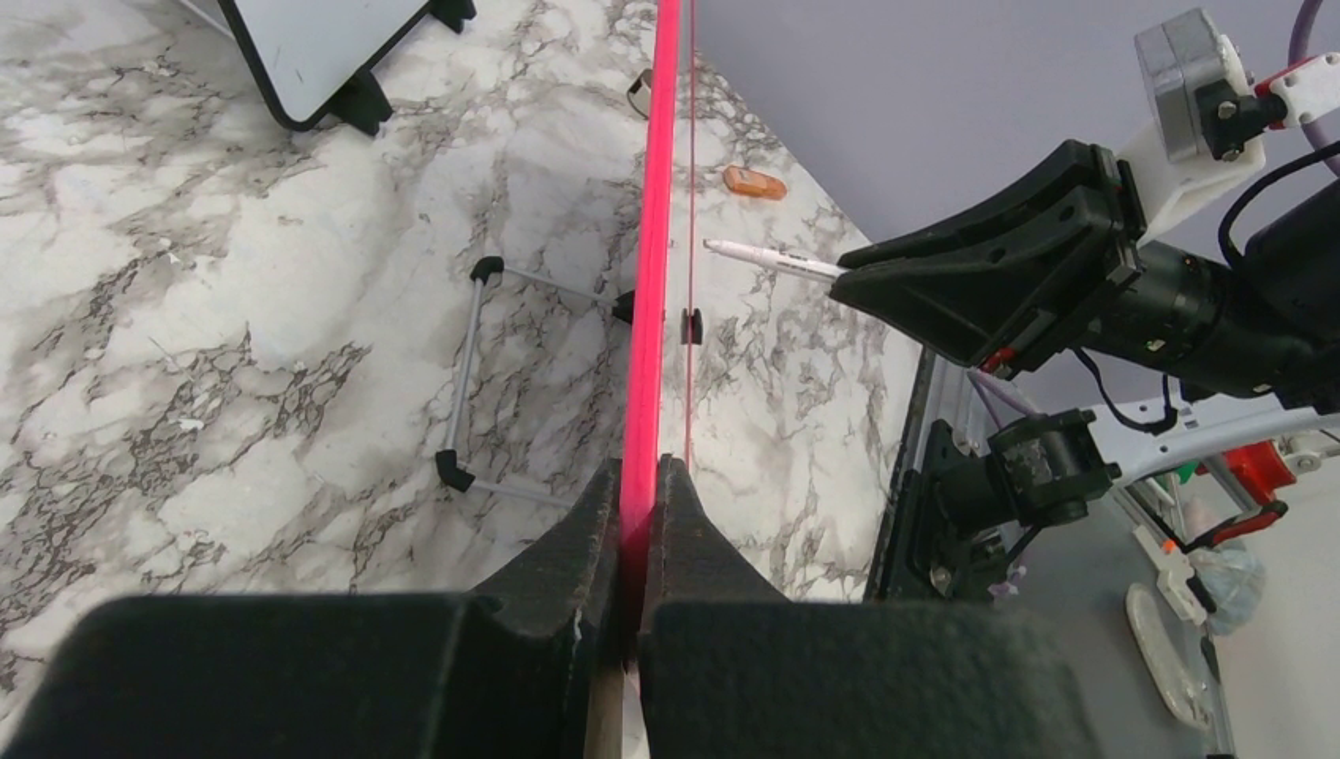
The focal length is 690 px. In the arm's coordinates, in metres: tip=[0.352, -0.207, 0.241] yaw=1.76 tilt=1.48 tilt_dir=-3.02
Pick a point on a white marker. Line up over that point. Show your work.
White marker: pixel (811, 269)
Where the gripper would land: (368, 662)
Offset right in the picture ≈ 0.140 m
Offset up in the picture ≈ 0.181 m
Picture right, in the arm's axes = (cos(yaw), sin(yaw)) = (cos(1.76), sin(1.76)) = (-0.188, 0.982)
Picture up, in the arm's axes = (-sin(yaw), cos(yaw)) = (-0.982, -0.188)
Move = offset right × picture right + offset up × picture up = 0.140 × (-0.188, 0.982) + 0.181 × (-0.982, -0.188) = (-0.204, 0.103) m
New position = tip + move = (0.352, -0.207) + (-0.204, 0.103) = (0.148, -0.104) m
Length of the move = √((-0.204)² + 0.103²) = 0.229 m
Lined up before moving (within 0.02 m)? 0.229 ≥ 0.02, so no
